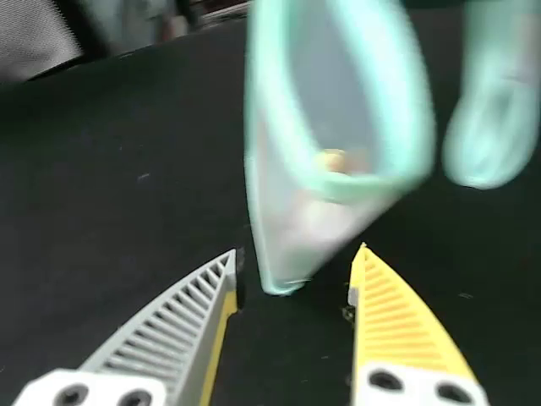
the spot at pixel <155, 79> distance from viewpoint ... 43.4 centimetres
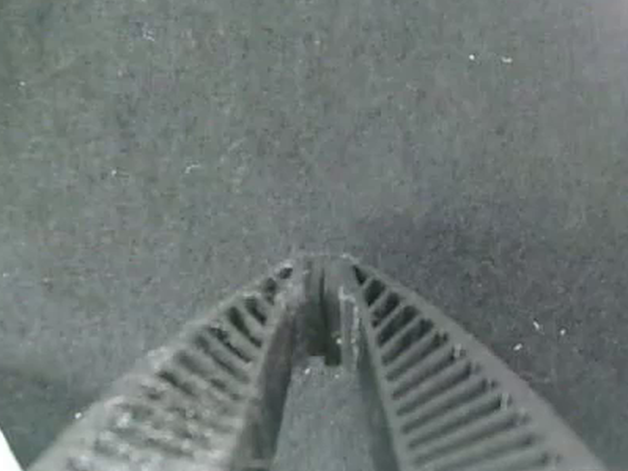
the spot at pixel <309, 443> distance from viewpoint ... 14.1 centimetres
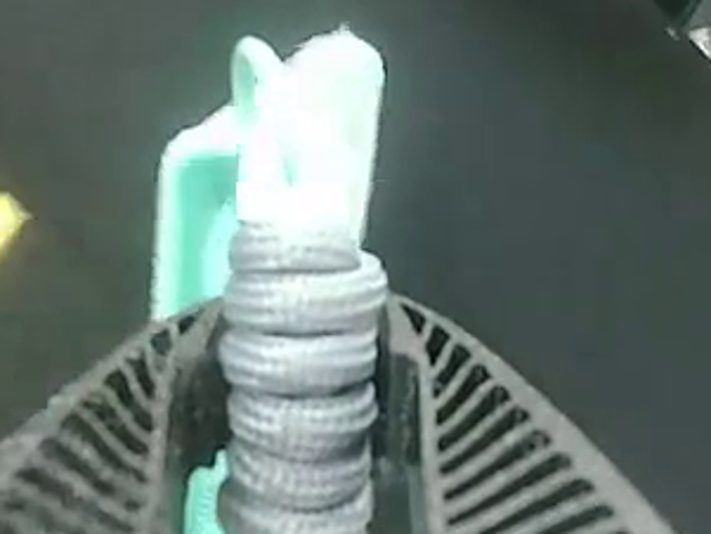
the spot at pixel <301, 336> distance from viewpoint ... 10.9 centimetres
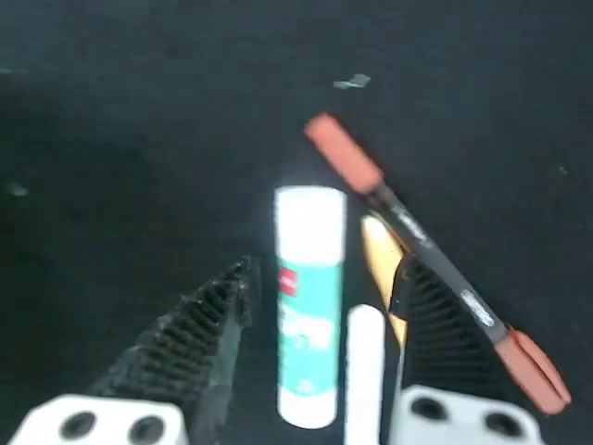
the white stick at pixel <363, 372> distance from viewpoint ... 15.8 centimetres
